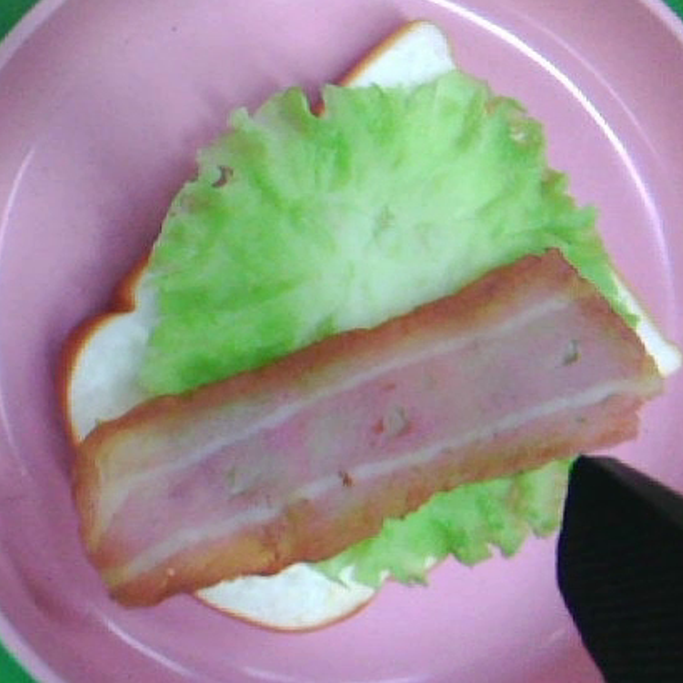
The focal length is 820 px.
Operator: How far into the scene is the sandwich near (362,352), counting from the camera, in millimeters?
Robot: The depth is 188 mm.
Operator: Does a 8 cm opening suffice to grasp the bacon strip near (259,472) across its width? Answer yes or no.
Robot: yes
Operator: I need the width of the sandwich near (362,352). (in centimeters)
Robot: 13.8 cm, roughly.
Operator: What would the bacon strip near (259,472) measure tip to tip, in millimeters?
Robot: About 135 mm.
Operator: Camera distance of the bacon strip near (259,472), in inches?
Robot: 7.2 in from the camera.
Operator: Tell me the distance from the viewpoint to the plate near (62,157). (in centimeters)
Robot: Roughly 19.7 cm.
